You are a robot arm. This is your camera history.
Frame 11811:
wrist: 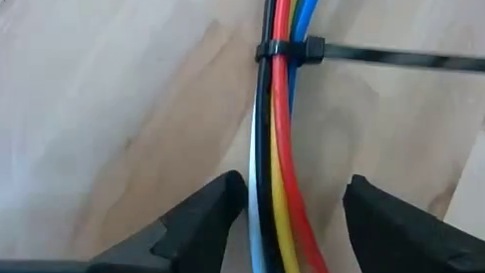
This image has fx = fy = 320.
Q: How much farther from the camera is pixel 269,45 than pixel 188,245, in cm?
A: 3.5 centimeters
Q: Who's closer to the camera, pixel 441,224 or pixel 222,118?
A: pixel 441,224
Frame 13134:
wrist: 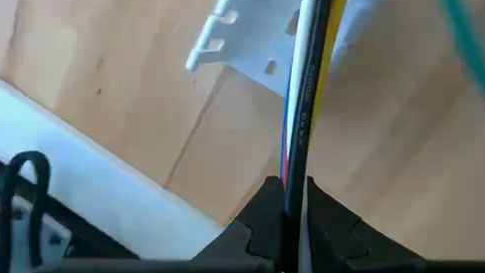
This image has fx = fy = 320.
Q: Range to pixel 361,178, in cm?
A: 17.0 centimeters
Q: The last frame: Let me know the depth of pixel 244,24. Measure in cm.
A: 16.4 centimeters
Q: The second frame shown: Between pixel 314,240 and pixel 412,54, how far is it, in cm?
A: 11.6 centimeters
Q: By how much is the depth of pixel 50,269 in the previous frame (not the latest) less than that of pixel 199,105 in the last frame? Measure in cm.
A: 14.8 centimeters
